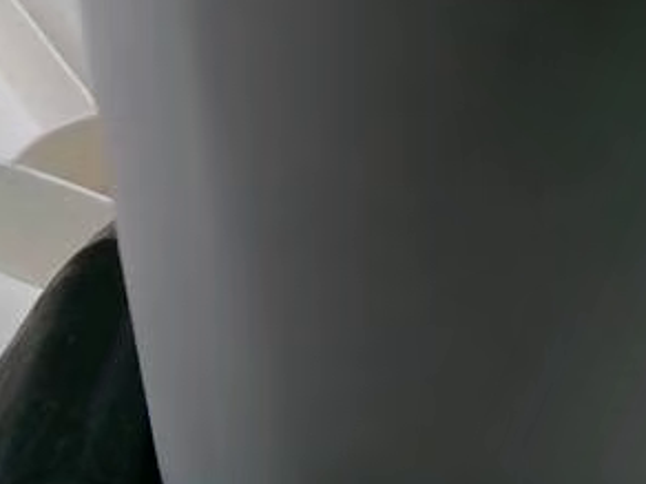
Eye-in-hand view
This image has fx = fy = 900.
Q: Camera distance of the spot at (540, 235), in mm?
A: Around 47 mm.
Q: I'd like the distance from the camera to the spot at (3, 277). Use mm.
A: Around 143 mm.
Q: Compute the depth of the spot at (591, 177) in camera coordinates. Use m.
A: Around 0.044 m.
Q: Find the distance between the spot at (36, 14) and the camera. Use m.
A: Around 0.185 m.
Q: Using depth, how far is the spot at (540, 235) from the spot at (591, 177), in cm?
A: Around 0.4 cm.
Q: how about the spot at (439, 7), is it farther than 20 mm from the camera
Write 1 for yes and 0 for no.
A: 1
